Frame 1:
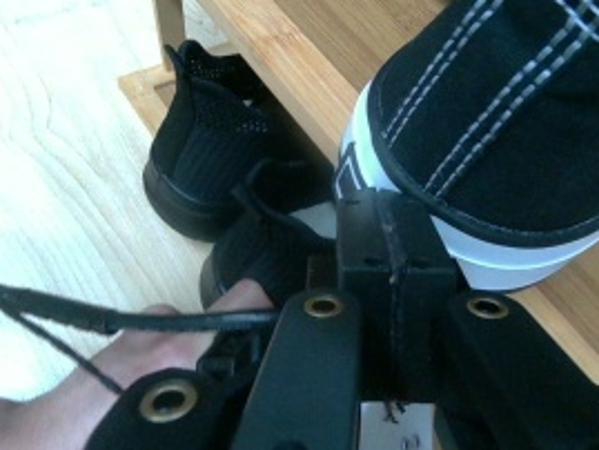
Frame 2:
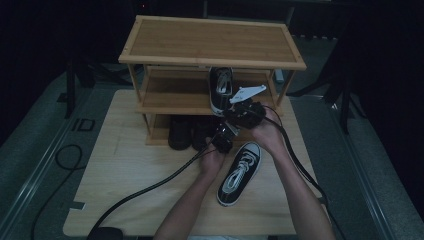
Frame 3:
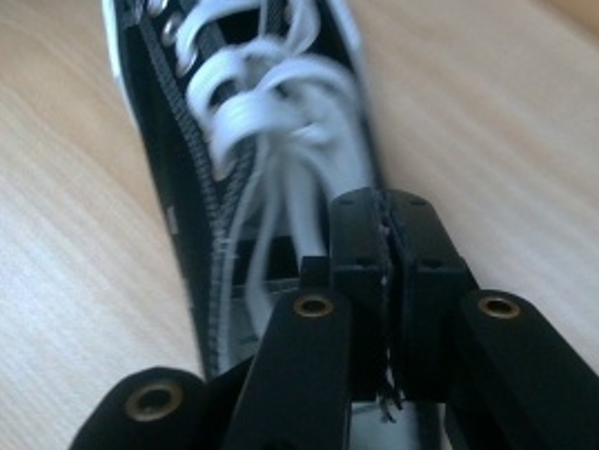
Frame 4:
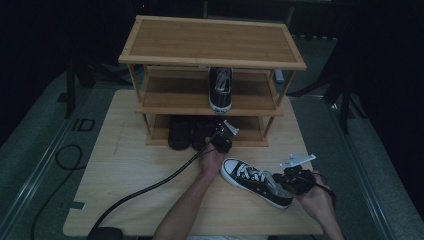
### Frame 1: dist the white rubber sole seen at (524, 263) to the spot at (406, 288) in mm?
58

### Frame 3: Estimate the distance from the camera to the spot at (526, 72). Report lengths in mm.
210

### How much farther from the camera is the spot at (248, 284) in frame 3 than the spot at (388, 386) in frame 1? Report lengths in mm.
65

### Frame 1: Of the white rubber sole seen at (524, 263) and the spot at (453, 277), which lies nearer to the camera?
spot at (453, 277)

